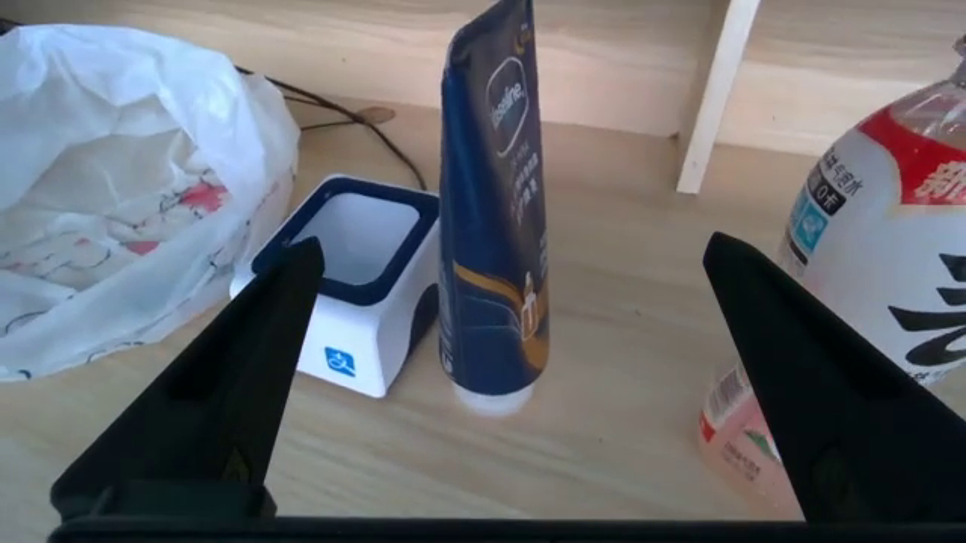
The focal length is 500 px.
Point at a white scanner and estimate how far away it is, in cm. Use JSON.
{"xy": [353, 279], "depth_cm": 26.5}
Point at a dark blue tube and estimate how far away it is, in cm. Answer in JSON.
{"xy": [489, 211], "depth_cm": 16.6}
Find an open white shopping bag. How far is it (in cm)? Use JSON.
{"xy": [121, 196], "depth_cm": 44.7}
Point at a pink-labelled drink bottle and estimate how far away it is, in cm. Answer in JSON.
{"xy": [889, 302], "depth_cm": 14.0}
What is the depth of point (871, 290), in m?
0.142
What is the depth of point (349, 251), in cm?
28.1
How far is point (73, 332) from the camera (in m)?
0.293
